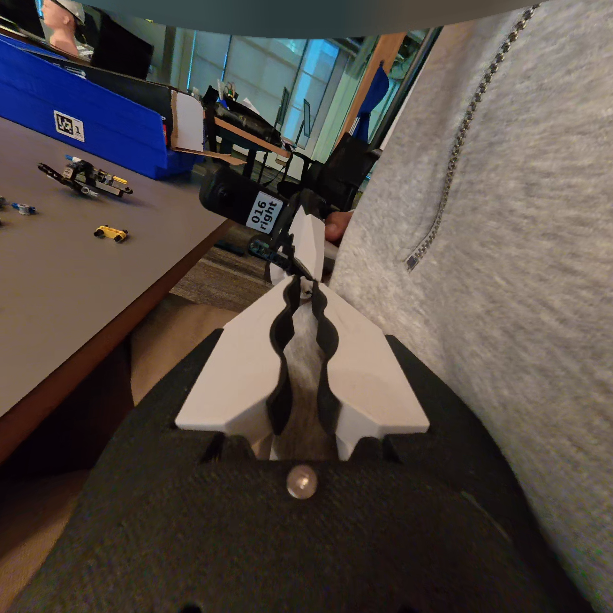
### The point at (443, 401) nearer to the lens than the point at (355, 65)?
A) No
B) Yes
B)

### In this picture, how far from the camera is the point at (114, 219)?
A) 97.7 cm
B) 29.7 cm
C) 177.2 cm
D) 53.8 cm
B)

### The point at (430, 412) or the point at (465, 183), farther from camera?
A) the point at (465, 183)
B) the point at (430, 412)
A)

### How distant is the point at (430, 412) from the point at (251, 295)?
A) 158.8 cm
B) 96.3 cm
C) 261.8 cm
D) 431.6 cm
A)

